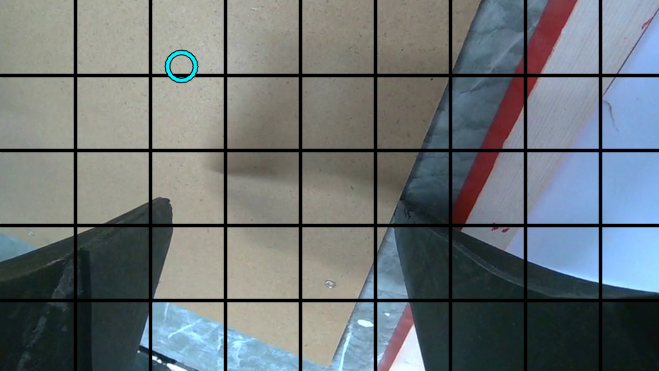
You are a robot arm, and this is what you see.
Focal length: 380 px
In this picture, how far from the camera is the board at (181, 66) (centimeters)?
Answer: around 14.9cm
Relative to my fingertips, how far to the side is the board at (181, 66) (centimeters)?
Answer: left by 3.9cm
